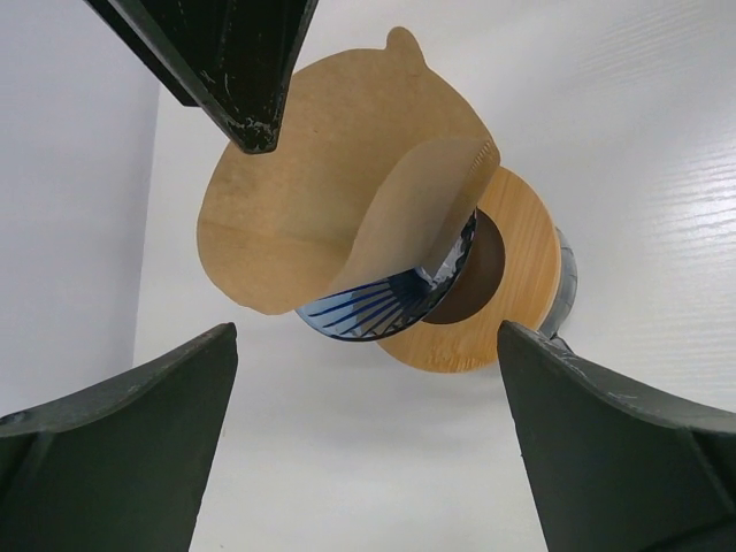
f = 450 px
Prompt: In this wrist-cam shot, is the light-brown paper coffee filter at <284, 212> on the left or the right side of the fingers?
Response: left

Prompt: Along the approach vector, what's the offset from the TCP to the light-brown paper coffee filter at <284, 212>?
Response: roughly 61 millimeters

